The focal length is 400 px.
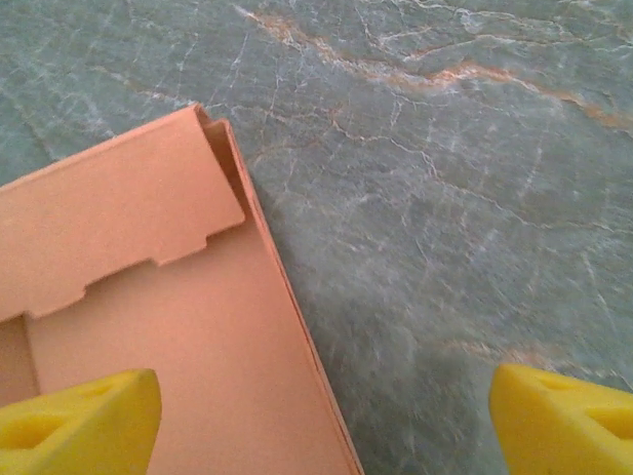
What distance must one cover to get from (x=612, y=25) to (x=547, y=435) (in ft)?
0.565

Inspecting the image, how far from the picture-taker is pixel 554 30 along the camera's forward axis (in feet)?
0.535

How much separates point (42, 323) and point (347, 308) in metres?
0.116

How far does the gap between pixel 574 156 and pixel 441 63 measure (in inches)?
2.51

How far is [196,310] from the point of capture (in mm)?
149

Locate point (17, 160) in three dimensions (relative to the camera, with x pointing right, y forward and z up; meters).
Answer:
(-0.127, 0.170, 0.033)

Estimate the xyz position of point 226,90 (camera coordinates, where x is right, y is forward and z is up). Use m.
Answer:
(-0.038, 0.169, 0.062)

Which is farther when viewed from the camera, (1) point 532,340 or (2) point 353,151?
(2) point 353,151

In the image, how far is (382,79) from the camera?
6.48 inches

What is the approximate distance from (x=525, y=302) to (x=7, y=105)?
0.751 ft

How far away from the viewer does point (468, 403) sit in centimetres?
13.6

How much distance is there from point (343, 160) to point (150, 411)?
0.355 feet

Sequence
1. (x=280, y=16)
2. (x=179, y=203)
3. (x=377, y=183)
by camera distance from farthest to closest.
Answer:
(x=280, y=16)
(x=377, y=183)
(x=179, y=203)

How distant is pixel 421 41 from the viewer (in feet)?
0.547

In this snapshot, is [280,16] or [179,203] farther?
[280,16]

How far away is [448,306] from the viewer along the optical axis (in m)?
0.143

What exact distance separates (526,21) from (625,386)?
0.478ft

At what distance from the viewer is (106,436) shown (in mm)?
73

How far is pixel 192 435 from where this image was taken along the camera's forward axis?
5.52 inches

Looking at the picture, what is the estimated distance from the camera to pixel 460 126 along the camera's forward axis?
6.19 inches

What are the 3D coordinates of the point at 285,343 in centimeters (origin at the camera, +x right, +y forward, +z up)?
(-1.1, 14.4, -3.8)

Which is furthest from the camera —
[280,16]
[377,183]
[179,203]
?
[280,16]

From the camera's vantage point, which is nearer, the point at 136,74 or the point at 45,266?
the point at 45,266
